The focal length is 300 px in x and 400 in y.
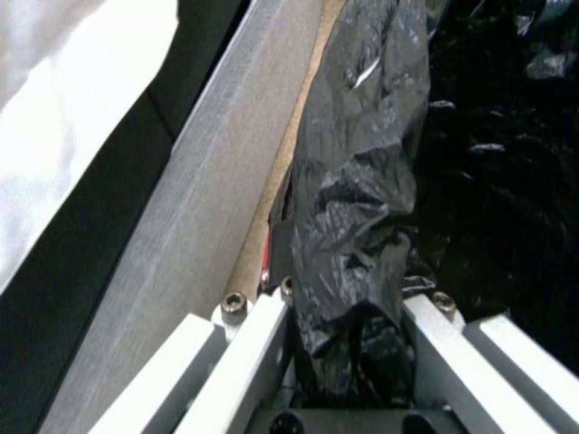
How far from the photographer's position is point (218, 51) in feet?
1.30

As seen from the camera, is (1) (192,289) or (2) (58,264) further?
(1) (192,289)

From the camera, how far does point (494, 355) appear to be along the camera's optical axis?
0.241ft

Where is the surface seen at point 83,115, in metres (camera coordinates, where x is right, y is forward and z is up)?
(-0.106, 0.152, 0.039)

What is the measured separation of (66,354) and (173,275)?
0.348 ft

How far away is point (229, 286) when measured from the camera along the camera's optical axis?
1.513 ft

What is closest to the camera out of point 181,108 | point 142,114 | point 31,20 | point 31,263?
point 31,20

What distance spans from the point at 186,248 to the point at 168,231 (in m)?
0.03

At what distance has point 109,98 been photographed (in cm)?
16.3

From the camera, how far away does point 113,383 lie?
26.7cm

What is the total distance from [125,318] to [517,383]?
29.7 centimetres

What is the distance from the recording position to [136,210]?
299mm

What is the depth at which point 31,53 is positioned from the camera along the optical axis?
12.1 centimetres

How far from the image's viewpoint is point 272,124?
1.655ft

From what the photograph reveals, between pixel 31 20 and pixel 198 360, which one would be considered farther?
pixel 31 20

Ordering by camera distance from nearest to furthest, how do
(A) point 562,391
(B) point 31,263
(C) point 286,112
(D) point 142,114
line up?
(A) point 562,391, (B) point 31,263, (D) point 142,114, (C) point 286,112

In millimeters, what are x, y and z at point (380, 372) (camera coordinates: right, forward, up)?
(25, 78, -31)

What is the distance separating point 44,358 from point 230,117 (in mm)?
257

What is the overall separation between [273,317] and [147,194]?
0.27 m

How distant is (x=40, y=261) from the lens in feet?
0.71

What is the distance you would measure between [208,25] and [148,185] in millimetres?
173

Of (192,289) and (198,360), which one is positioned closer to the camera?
(198,360)

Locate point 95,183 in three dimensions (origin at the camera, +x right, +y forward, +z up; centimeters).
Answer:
(-16.4, 24.9, 2.1)
